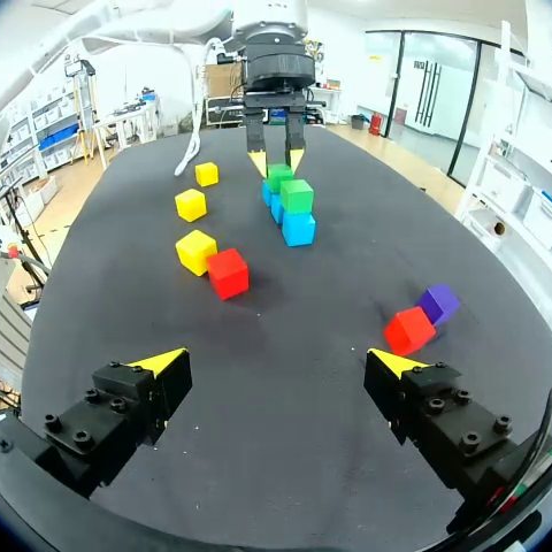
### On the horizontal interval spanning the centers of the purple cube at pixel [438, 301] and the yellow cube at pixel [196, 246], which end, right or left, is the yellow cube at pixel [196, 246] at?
Left

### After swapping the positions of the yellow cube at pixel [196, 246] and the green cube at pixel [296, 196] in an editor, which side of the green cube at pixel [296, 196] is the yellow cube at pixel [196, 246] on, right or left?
Right

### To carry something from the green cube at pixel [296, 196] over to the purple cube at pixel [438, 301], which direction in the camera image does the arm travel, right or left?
Right

